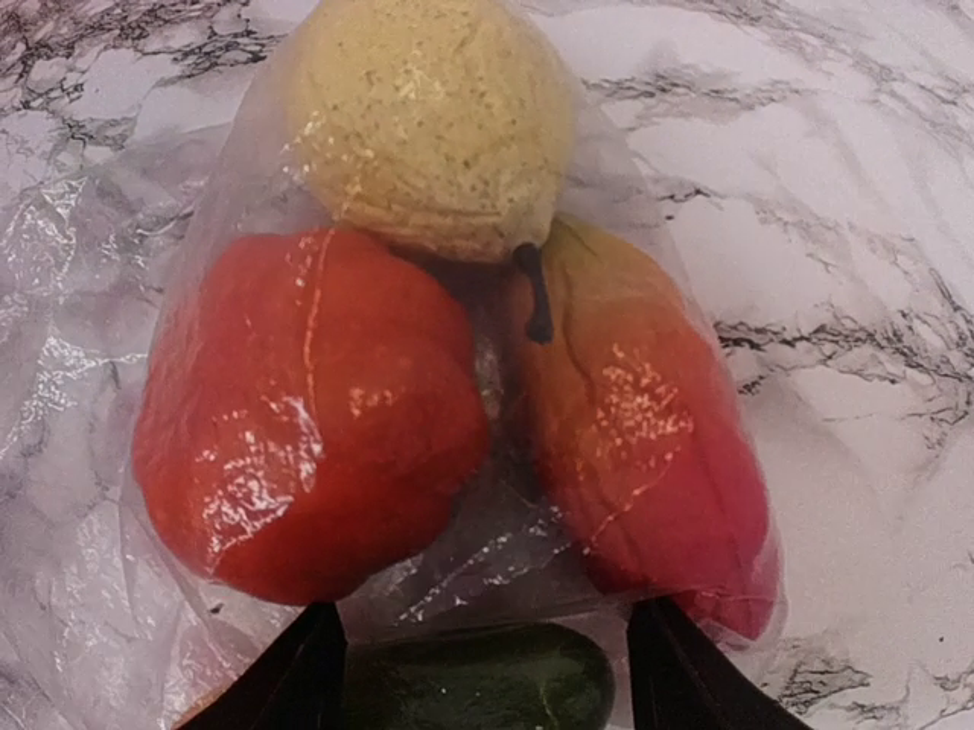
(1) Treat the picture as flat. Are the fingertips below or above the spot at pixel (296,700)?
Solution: above
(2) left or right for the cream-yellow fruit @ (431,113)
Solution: left
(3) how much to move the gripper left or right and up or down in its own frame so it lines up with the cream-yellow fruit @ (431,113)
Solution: left by 1.1 cm, then up by 8.9 cm
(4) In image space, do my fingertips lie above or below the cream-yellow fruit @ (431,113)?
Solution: below
